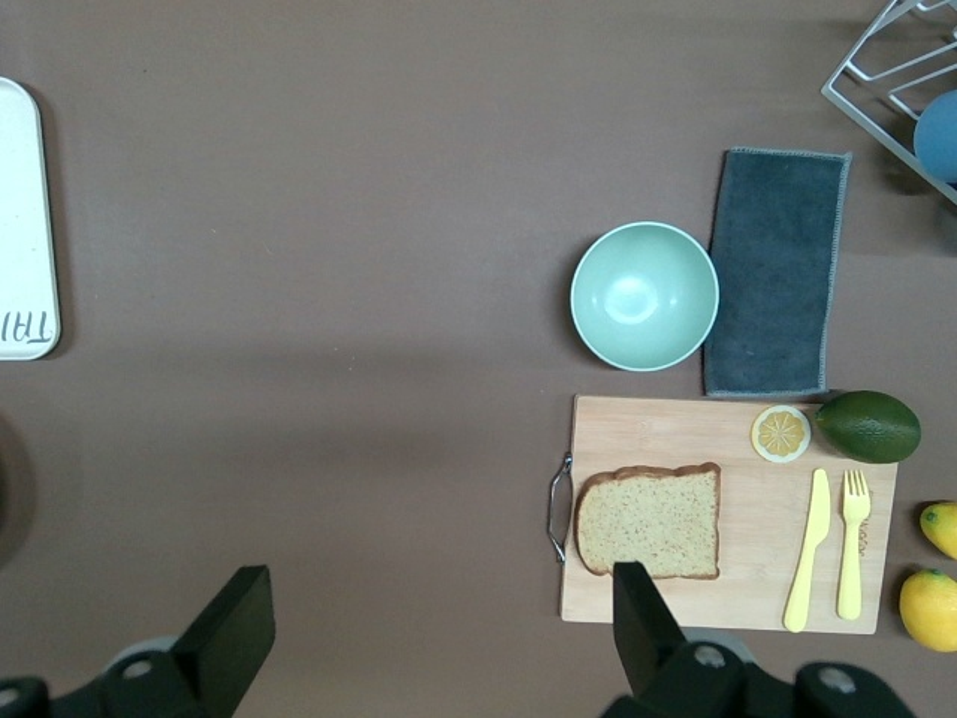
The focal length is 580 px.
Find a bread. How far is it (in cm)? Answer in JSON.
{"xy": [649, 515], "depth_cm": 56.6}
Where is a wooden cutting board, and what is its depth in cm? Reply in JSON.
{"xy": [619, 433], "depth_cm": 57.4}
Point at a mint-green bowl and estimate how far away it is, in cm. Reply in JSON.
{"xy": [646, 280], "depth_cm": 55.4}
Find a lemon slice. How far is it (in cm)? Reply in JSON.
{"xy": [779, 430], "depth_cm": 56.9}
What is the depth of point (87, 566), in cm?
60.0
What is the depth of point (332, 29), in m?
0.540
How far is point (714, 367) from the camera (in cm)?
57.1
